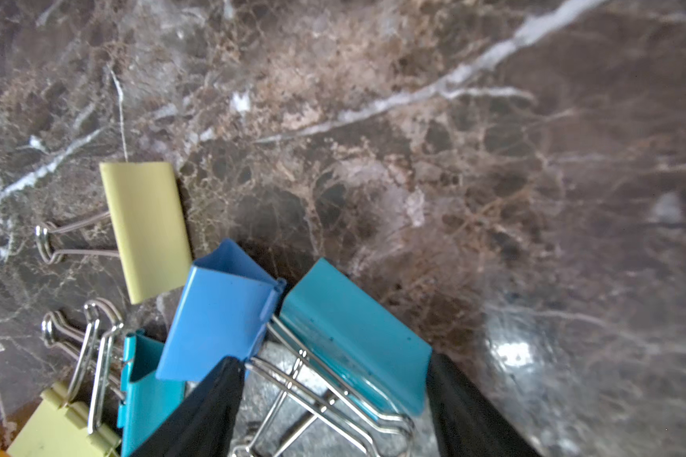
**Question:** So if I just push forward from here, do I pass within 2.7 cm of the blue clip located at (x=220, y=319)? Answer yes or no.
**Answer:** no

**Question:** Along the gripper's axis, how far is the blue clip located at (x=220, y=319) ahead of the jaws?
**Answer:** About 0.008 m along the axis.

